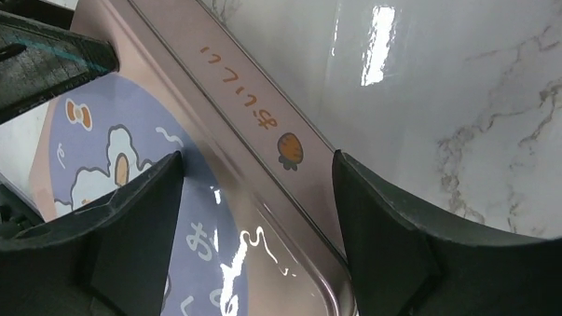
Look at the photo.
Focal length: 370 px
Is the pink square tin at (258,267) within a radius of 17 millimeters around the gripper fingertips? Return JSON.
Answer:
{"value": false}
